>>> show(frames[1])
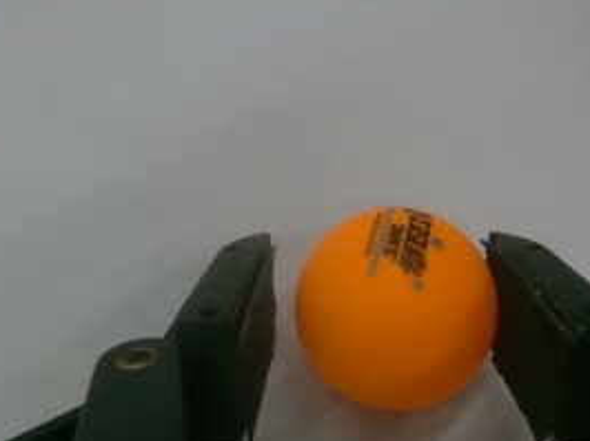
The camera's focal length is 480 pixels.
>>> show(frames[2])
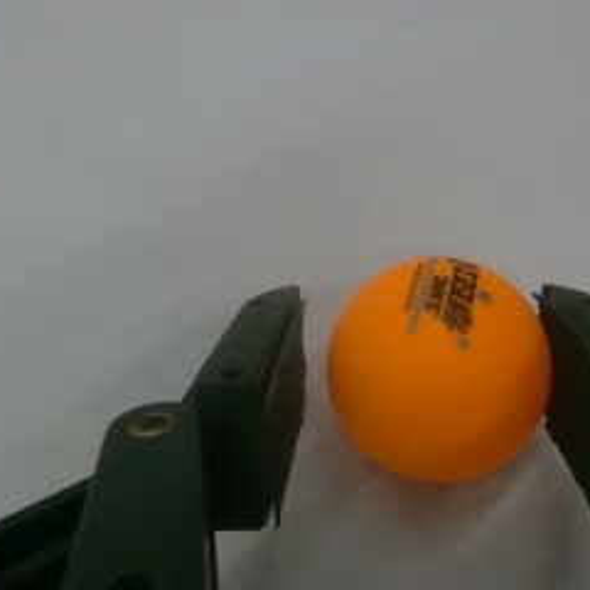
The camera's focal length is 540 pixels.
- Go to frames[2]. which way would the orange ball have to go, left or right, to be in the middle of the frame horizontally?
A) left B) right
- A
